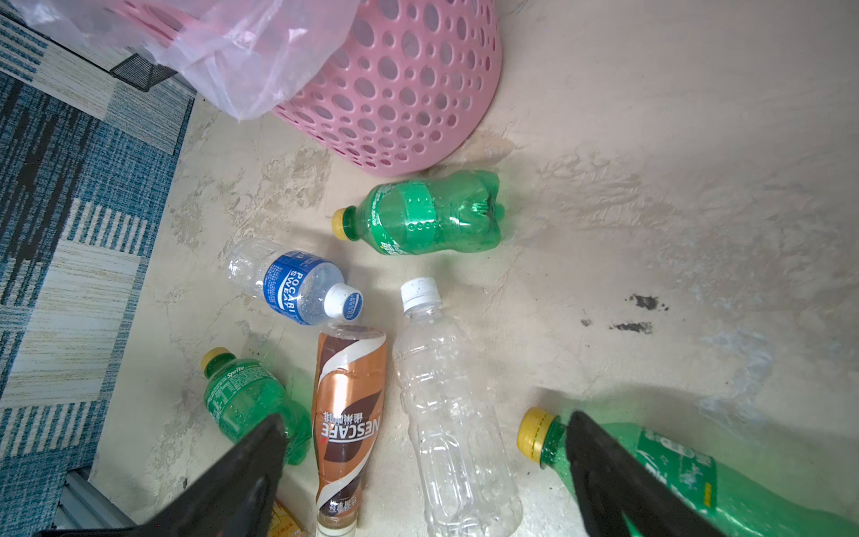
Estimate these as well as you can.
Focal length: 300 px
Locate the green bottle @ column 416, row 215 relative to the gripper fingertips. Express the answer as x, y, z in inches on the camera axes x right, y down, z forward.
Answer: (-0.2, -3.4, 5.5)
